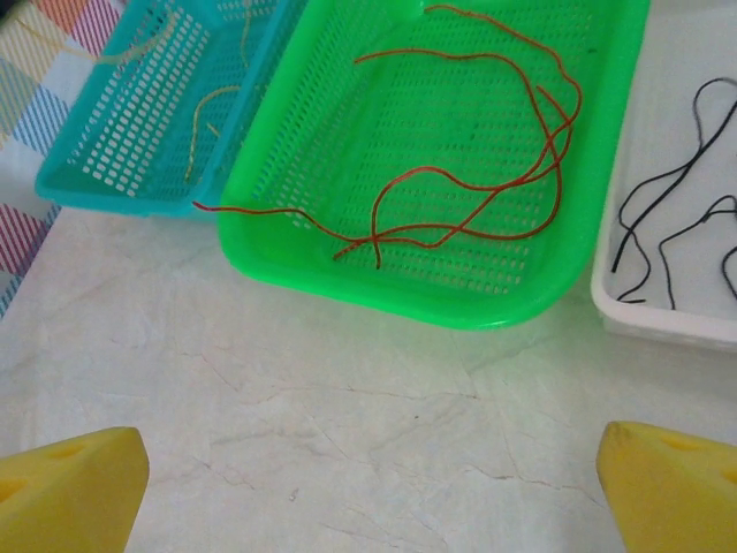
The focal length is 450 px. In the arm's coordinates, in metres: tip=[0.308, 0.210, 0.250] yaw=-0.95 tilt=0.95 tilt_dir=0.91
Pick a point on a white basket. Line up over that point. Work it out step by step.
White basket: pixel (689, 48)
Going straight down, the gripper lands at: (509, 472)
Gap right in the picture ≈ 0.174 m
Gap up in the picture ≈ 0.288 m
Picture right, in the arm's axes = (cos(yaw), sin(yaw)) = (cos(-0.95), sin(-0.95)) = (0.582, -0.813)
Picture up, in the arm's axes = (-sin(yaw), cos(yaw)) = (0.813, 0.582)
Move = gap right × picture right + gap up × picture up = 0.174 × (0.582, -0.813) + 0.288 × (0.813, 0.582) = (0.335, 0.026) m
New position = tip + move = (0.308, 0.210) + (0.335, 0.026) = (0.643, 0.236) m
Length of the move = √(0.335² + 0.026²) = 0.336 m
Lined up to begin with (within 0.02 m)? 0.336 ≥ 0.02, so no
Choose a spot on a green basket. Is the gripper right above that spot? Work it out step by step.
Green basket: pixel (341, 126)
Going straight down, the gripper lands at: (509, 472)
Gap right in the picture ≈ -0.107 m
Gap up in the picture ≈ 0.303 m
Picture right, in the arm's axes = (cos(yaw), sin(yaw)) = (cos(-0.95), sin(-0.95)) = (0.582, -0.813)
Picture up, in the arm's axes = (-sin(yaw), cos(yaw)) = (0.813, 0.582)
Move = gap right × picture right + gap up × picture up = -0.107 × (0.582, -0.813) + 0.303 × (0.813, 0.582) = (0.184, 0.263) m
New position = tip + move = (0.308, 0.210) + (0.184, 0.263) = (0.492, 0.473) m
Length of the move = √(0.184² + 0.263²) = 0.321 m
Lined up (within 0.02 m)? 0.321 ≥ 0.02, so no
